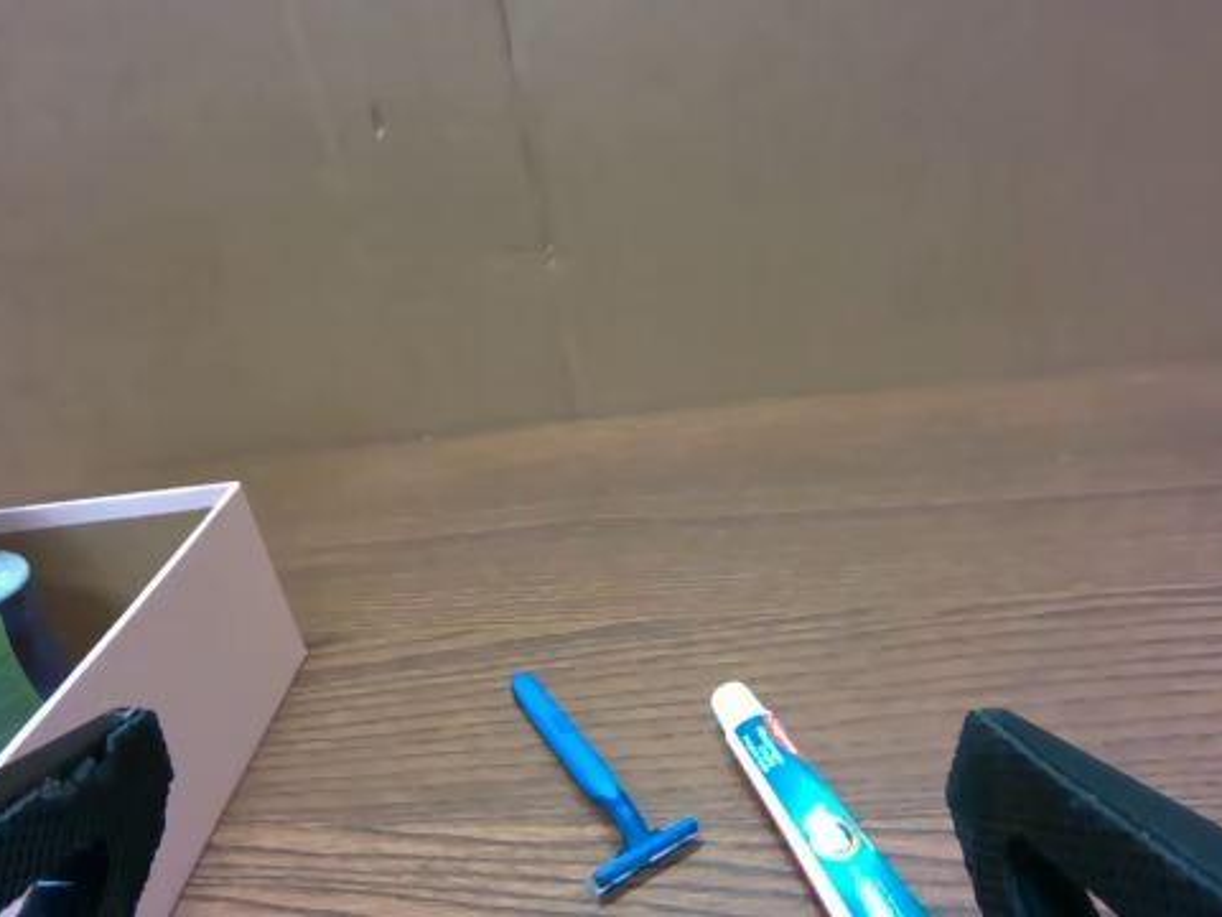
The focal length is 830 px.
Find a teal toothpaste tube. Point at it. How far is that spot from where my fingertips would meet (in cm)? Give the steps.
Where the fingertips would meet: pixel (545, 758), depth ≈ 9.5 cm
Teal toothpaste tube: pixel (856, 874), depth ≈ 24.9 cm
Ahead = object depth - fingertip depth = 24.9 - 9.5 = 15.4 cm
Right of the fingertips ≈ 9.4 cm
Down from the fingertips ≈ 9.3 cm
Total distance = √(ahead² + right² + down²) = √(15.4² + 9.4² + 9.3²) = 20.3 cm
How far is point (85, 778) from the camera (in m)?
0.08
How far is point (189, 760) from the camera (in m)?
0.32
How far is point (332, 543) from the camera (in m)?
0.53
